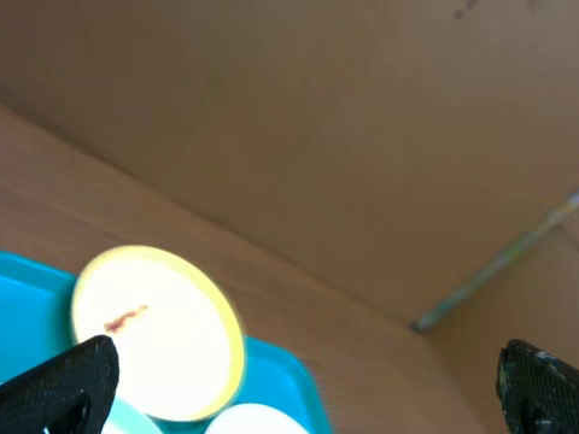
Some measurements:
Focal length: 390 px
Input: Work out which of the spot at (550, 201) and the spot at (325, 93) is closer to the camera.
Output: spot at (325, 93)
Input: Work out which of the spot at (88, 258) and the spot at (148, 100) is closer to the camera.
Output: spot at (88, 258)
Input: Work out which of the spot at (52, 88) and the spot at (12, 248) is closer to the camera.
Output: spot at (12, 248)
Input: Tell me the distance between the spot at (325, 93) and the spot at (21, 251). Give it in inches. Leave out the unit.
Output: 17.3
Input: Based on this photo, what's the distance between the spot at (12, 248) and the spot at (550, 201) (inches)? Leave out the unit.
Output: 38.1
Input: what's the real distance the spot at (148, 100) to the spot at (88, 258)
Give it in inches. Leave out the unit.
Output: 9.8
